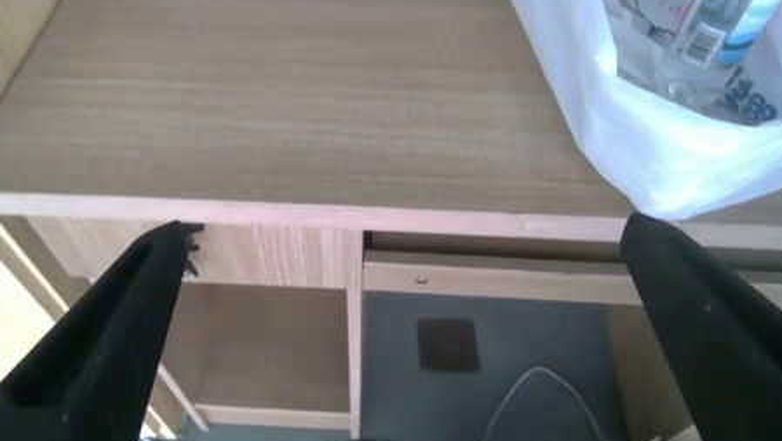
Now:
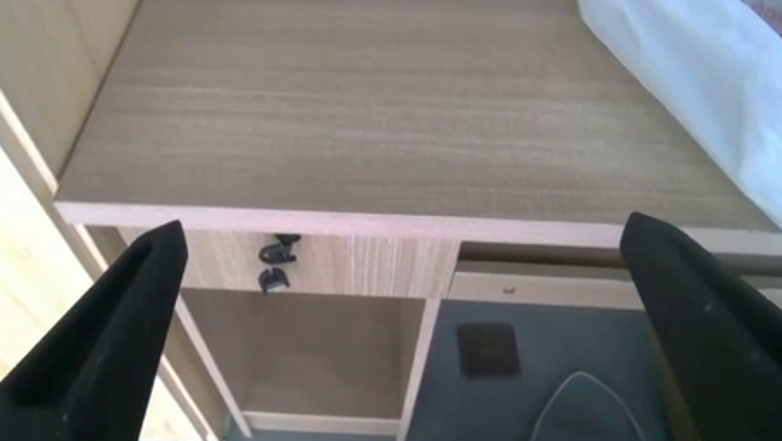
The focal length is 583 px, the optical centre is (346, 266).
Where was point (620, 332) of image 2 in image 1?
[578, 327]
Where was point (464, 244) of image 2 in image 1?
[367, 234]
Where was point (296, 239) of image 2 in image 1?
[200, 229]
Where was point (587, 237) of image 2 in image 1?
[480, 226]
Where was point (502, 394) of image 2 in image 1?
[459, 389]
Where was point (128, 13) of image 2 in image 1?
[47, 6]
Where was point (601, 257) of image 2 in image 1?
[505, 246]
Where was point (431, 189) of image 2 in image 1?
[324, 177]
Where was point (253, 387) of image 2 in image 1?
[206, 381]
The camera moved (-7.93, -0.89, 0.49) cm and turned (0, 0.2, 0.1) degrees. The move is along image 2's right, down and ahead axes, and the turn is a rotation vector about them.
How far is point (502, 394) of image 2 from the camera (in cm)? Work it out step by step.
Match in image 1: (459, 389)
Lens distortion: small
With the camera's turn undone = (459, 389) rotated by (0, -0.2, -0.1) degrees = (457, 389)
Parallax in x = 457 - 502 = -45 px
Pixels from centre = 457 - 346 = 111 px
Depth = (focal length * move right - pixels from centre * move ahead) / parallax = (583 * (-7.93) - 111 * 0.49) / (-45) = (-4623.19 - 54.39) / (-45) = -4677.58 / (-45) = 103.9 cm
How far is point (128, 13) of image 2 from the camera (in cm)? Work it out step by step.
Match in image 1: (47, 6)
Lens distortion: small
With the camera's turn undone = (47, 6) rotated by (0, -0.2, -0.1) degrees = (44, 6)
Parallax in x = 44 - 128 = -84 px
Pixels from centre = 44 - 346 = -302 px
Depth = (focal length * move right - pixels from centre * move ahead) / parallax = (583 * (-7.93) - (-302) * 0.49) / (-84) = (-4623.19 - (-147.98)) / (-84) = -4475.21 / (-84) = 53.3 cm
